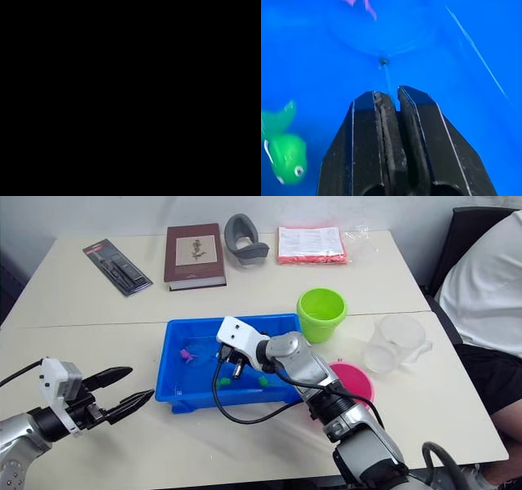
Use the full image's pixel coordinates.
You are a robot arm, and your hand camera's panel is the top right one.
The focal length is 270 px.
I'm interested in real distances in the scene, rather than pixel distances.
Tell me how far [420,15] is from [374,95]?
0.123 m

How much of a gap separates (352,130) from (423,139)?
0.017 metres

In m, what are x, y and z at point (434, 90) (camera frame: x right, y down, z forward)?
(0.026, -0.005, 0.170)

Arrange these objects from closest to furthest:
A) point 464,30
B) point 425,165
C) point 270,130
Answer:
point 425,165 < point 270,130 < point 464,30

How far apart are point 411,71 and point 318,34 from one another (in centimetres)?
6.4

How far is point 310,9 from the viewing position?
0.567 feet

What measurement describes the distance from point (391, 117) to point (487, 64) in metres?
0.117

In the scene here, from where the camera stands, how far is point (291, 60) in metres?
0.159

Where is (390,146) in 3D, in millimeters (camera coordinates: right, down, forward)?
(0, 12, 68)

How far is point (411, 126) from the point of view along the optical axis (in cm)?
7.1

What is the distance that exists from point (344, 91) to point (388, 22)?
0.059 m

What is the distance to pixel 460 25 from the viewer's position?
7.15 inches

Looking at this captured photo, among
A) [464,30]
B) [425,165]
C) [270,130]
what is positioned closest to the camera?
[425,165]

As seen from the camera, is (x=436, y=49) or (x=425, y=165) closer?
(x=425, y=165)

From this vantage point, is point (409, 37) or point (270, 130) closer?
point (270, 130)

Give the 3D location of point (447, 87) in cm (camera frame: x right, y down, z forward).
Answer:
(3.5, -0.7, 17.3)

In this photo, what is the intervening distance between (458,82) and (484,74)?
0.017 meters

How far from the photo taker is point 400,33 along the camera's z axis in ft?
0.589

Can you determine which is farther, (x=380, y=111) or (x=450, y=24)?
(x=450, y=24)

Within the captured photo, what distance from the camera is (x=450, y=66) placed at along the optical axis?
0.181m

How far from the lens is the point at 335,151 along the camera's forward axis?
0.213 ft

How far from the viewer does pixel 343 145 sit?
0.066m

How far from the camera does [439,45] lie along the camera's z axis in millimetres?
186
